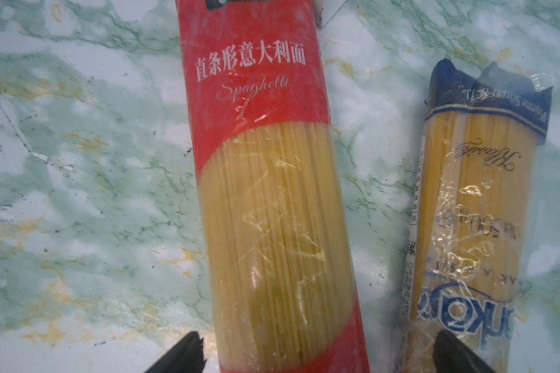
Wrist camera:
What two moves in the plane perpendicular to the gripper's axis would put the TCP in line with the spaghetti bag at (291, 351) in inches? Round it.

Left by 0 in, down by 1 in

